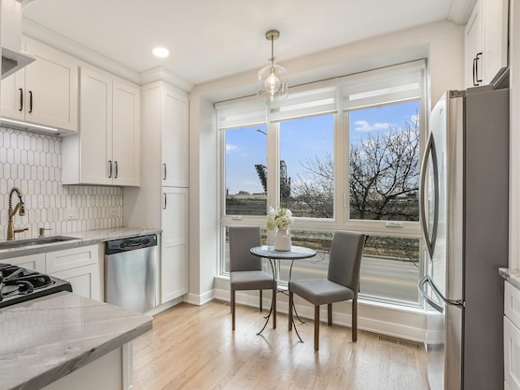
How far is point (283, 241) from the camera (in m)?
2.949
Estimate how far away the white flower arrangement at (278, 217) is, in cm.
295.9
